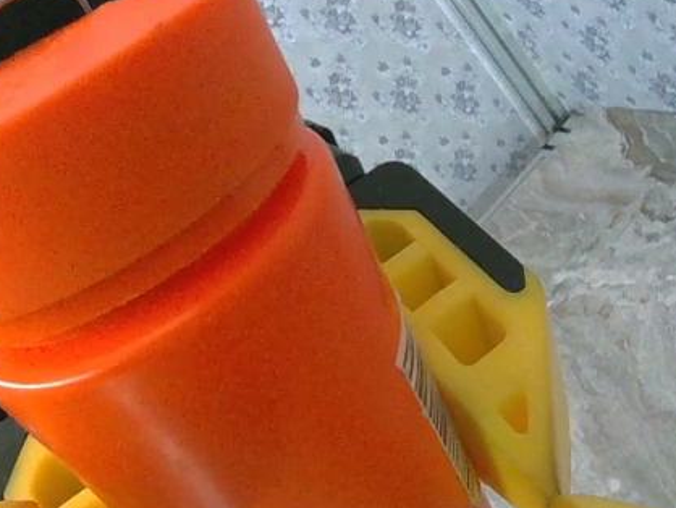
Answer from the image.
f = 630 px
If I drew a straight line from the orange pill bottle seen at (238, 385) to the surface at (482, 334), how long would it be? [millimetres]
about 59 millimeters
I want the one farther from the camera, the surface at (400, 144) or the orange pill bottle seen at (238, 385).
the surface at (400, 144)
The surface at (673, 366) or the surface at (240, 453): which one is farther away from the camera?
the surface at (673, 366)
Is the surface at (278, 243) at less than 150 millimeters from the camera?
yes
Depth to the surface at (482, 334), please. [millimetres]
about 110 millimeters
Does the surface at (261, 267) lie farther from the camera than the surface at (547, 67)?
no
